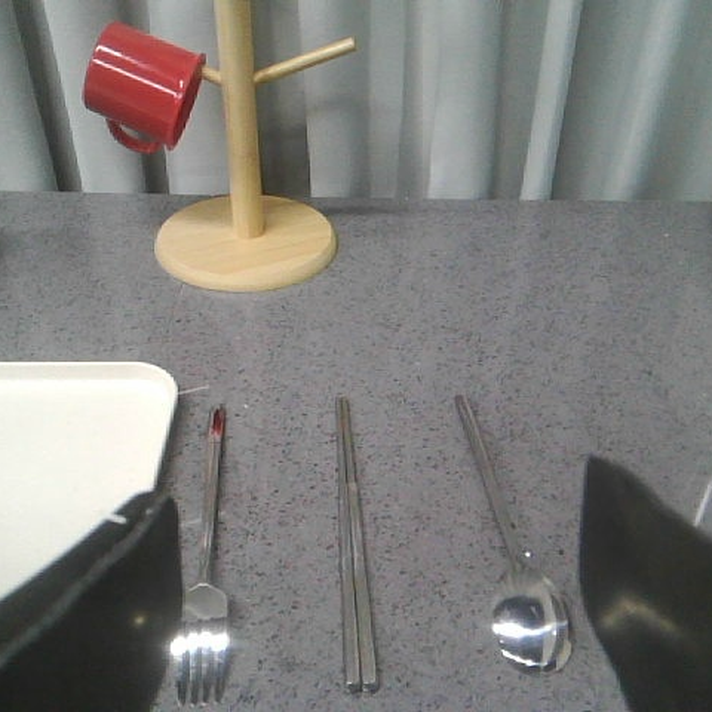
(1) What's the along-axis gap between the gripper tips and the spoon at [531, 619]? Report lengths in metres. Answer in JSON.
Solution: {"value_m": 0.178}
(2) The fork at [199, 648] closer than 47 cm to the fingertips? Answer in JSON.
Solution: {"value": true}
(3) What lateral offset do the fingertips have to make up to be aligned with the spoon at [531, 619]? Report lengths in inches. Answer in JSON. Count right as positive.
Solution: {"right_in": 2.8}
